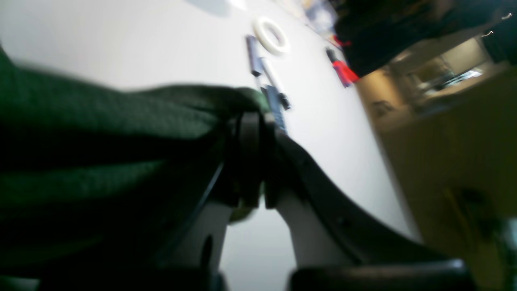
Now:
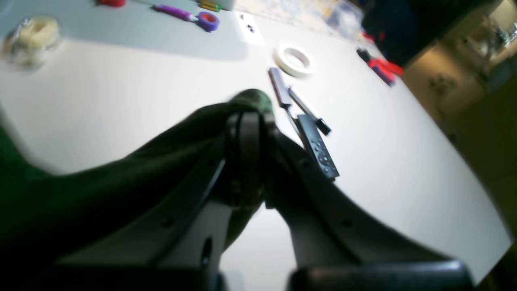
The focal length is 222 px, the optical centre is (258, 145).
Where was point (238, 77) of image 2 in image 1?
[217, 32]
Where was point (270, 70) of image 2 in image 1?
[248, 37]
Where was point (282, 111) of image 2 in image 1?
[252, 78]
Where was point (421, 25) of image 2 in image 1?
[380, 43]
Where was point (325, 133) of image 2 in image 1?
[285, 107]
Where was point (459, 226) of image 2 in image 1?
[370, 207]
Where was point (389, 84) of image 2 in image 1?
[345, 86]
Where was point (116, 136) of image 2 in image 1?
[80, 45]
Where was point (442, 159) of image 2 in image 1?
[369, 156]
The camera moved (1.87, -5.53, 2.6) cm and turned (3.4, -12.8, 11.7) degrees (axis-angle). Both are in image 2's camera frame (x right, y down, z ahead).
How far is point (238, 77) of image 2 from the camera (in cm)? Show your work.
Match in image 1: (217, 32)
Lens distortion: small
Without the rotation = (217, 32) rotated by (-3.4, 12.8, -11.7) degrees = (248, 56)
Shift in y = 56 - 77 = -21 px
Pixels from centre = 56 - 145 = -89 px
Depth = (focal length × move down - pixels from centre × move ahead) / shift = (222 × (-5.53) - (-89) × 2.6) / (-21) = (-1227.66 - (-231.4)) / (-21) = -996.26 / (-21) = 47.4 cm
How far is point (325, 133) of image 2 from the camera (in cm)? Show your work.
Match in image 1: (285, 107)
Lens distortion: small
Without the rotation = (285, 107) rotated by (-3.4, 12.8, -11.7) degrees = (329, 109)
Shift in y = 109 - 133 = -24 px
Pixels from centre = 109 - 145 = -36 px
Depth = (focal length × move down - pixels from centre × move ahead) / shift = (222 × (-5.53) - (-36) × 2.6) / (-24) = (-1227.66 - (-93.6)) / (-24) = -1134.06 / (-24) = 47.3 cm
